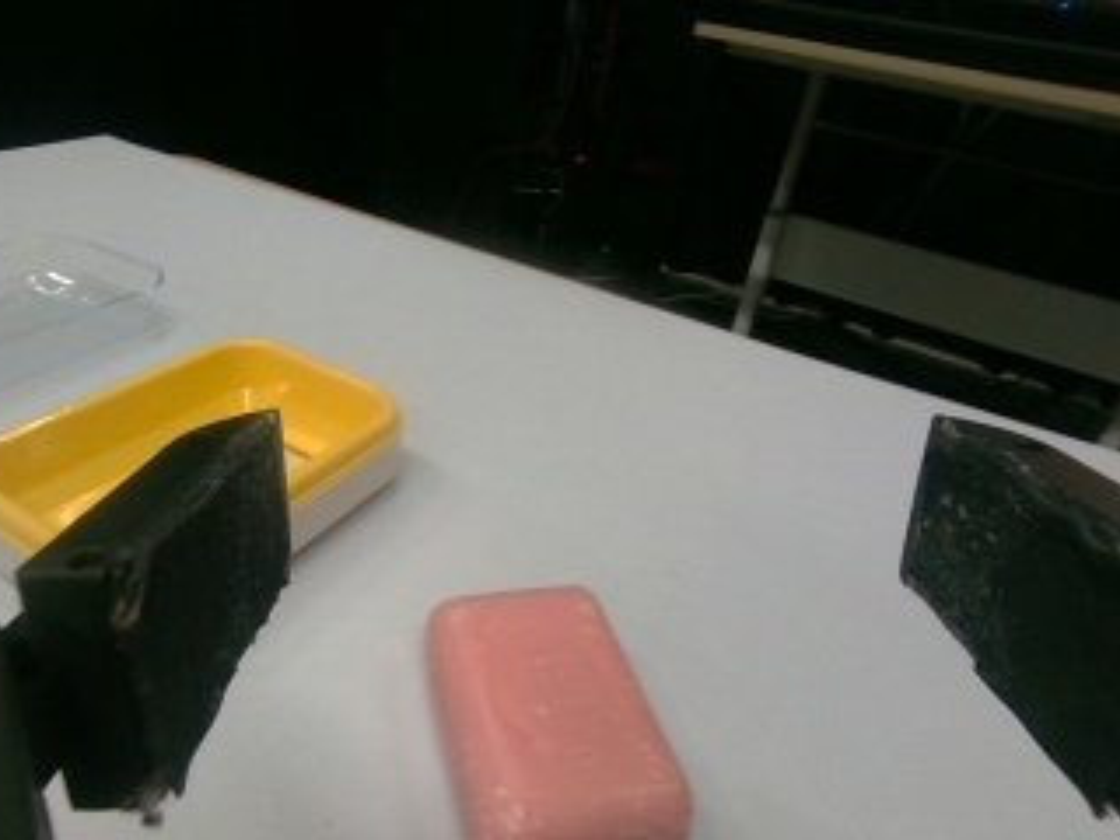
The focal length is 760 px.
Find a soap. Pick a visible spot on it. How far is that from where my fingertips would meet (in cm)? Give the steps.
Where the fingertips would meet: at (580, 463), depth ≈ 11.2 cm
Soap: at (558, 715), depth ≈ 19.0 cm
Ahead = object depth - fingertip depth = 19.0 - 11.2 = 7.8 cm
Right of the fingertips ≈ 0.1 cm
Down from the fingertips ≈ 6.7 cm
Distance = √(ahead² + right² + down²) = √(7.8² + 0.1² + 6.7²) = 10.3 cm
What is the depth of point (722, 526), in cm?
31.3
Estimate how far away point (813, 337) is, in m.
2.021
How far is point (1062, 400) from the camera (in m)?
1.818
